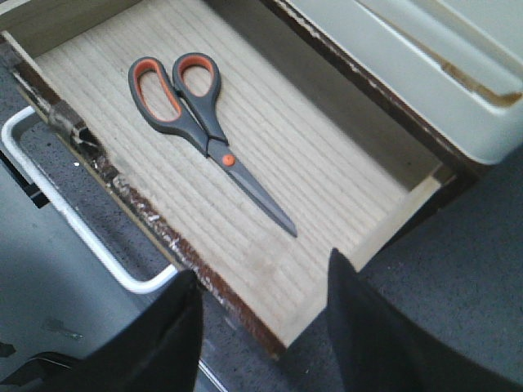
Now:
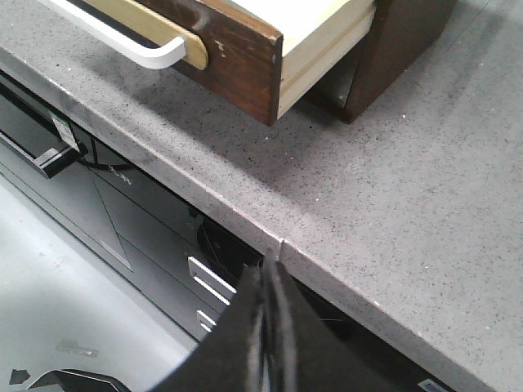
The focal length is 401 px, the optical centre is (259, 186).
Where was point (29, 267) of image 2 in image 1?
[22, 238]
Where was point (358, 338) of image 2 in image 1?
out of view
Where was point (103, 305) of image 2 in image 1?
[91, 287]
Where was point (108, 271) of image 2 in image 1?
hidden
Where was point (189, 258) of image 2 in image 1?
hidden
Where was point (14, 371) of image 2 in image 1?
[1, 344]
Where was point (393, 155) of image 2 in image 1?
hidden
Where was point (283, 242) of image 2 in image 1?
out of view
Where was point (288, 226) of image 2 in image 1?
out of view
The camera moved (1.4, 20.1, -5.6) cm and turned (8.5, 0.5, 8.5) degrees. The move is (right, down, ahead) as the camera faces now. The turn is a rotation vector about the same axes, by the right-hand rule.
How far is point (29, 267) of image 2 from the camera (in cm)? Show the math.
Same point in image 1: (22, 238)
Lens distortion: small
Without the rotation = (22, 238) rotated by (-8.5, -0.5, -8.5) degrees = (23, 337)
Disparity in y = 337 - 267 = 70 px
Pixels from centre = 337 - 186 = 151 px
Depth = (focal length * move down - pixels from centre * move ahead) / disparity = (401 * 20.1 - 151 * (-5.6)) / 70 = (8060.1 - (-845.6)) / 70 = 8905.7 / 70 = 127.2 cm
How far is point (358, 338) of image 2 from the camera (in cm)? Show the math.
Same point in image 1: out of view, so can't triangulate
Estimated depth ~ 40.7 cm
